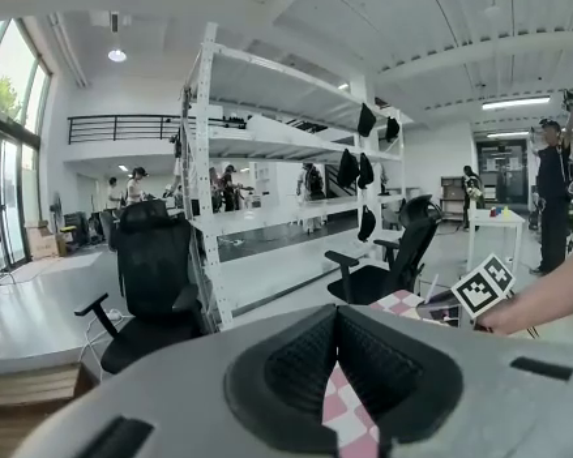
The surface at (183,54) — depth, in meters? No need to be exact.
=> about 3.6 m
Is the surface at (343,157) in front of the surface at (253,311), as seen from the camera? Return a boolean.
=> true
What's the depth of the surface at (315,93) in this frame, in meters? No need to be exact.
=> about 1.2 m
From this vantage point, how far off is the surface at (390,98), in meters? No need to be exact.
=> about 2.5 m
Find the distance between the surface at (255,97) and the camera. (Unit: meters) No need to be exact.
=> about 1.2 m
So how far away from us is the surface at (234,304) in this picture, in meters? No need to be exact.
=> about 0.9 m
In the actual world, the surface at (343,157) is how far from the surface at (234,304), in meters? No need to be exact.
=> about 1.1 m
